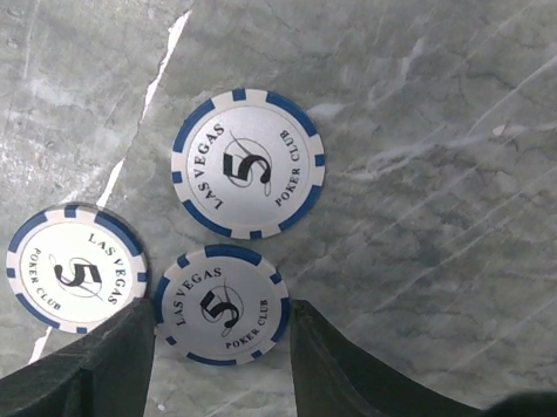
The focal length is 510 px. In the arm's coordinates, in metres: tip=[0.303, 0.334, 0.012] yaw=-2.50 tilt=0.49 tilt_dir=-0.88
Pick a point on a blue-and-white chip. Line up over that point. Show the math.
Blue-and-white chip: at (221, 296)
Going straight down, the gripper lands at: (219, 305)
Error right in the image ≈ 0.000 m
Error up in the image ≈ 0.004 m
Image right, in the arm's axes = (cos(yaw), sin(yaw)) = (cos(-2.50), sin(-2.50)) = (-0.801, -0.598)
Image up, in the arm's axes = (-sin(yaw), cos(yaw)) = (0.598, -0.801)
Move = error right × image right + error up × image up = 0.000 × (-0.801, -0.598) + 0.004 × (0.598, -0.801) = (0.002, -0.003) m
New position = tip + move = (0.303, 0.334) + (0.002, -0.003) = (0.305, 0.331) m
Length of the move = √(0.002² + (-0.003)²) = 0.004 m
Lined up already (within 0.02 m)? 0.004 < 0.02, so yes
